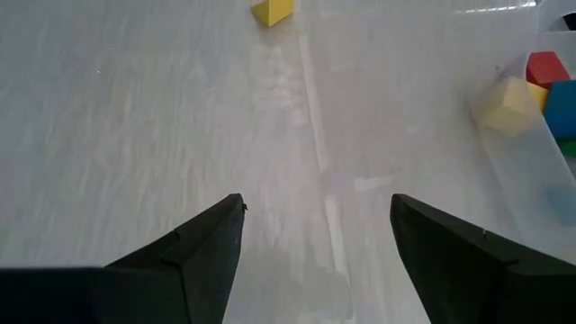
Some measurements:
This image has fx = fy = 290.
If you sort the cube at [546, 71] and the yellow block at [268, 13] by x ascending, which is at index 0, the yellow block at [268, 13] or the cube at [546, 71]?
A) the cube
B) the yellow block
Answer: B) the yellow block
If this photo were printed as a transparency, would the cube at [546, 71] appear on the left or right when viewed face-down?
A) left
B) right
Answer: A) left
